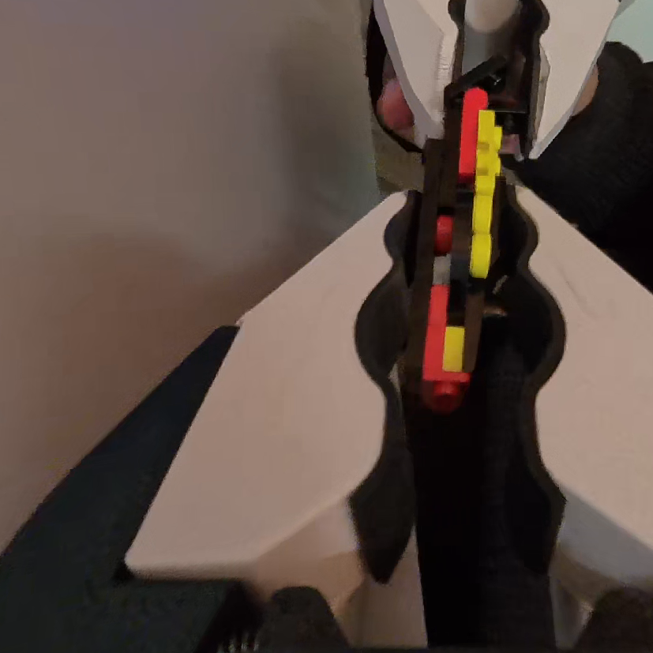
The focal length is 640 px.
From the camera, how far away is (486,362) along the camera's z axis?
278 mm

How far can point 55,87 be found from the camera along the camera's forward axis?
0.24 metres

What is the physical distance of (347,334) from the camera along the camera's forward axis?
96 millimetres

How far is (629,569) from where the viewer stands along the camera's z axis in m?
0.06

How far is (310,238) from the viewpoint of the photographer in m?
0.29

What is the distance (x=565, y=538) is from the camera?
0.07 m

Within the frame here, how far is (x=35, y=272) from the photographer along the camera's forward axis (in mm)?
202

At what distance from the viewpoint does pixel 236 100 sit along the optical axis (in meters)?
0.31

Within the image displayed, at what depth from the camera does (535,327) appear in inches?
3.92
